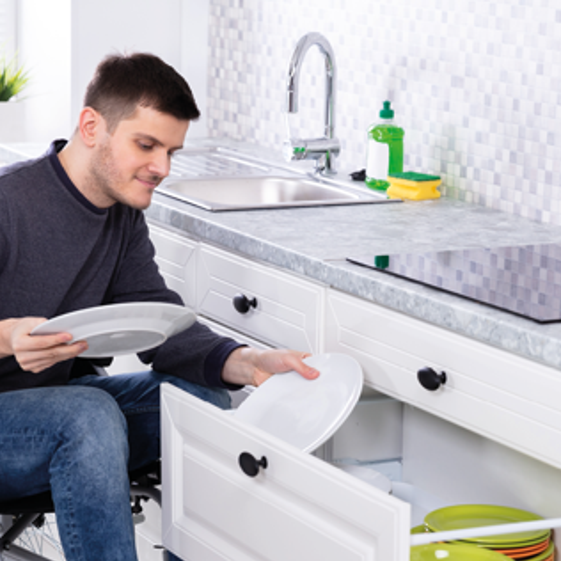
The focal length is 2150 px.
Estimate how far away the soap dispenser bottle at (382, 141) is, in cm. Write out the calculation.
Opposite edges: (387, 101), (384, 192)
Physical size: about 19.0 cm
Size in pixels = sqrt((387 - 384)^2 + (192 - 101)^2) = 91 px
Depth = focal length * physical size / size in pixels = 2150 * 19.0 / 91 = 448.9 cm
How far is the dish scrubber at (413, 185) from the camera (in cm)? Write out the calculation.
Opposite edges: (388, 183), (441, 183)
Physical size: about 10.6 cm
Size in pixels = 441 - 388 = 53 px
Depth = focal length * physical size / size in pixels = 2150 * 10.6 / 53 = 430.0 cm
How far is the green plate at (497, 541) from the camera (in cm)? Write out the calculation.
Opposite edges: (454, 540), (551, 536)
Physical size: about 16.1 cm
Size in pixels = sqrt((551 - 454)^2 + (540 - 536)^2) = 97 px
Depth = focal length * physical size / size in pixels = 2150 * 16.1 / 97 = 356.9 cm
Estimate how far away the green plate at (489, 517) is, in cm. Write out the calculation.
Opposite edges: (413, 527), (548, 537)
Physical size: about 23.3 cm
Size in pixels = sqrt((548 - 413)^2 + (537 - 527)^2) = 135 px
Depth = focal length * physical size / size in pixels = 2150 * 23.3 / 135 = 371.1 cm
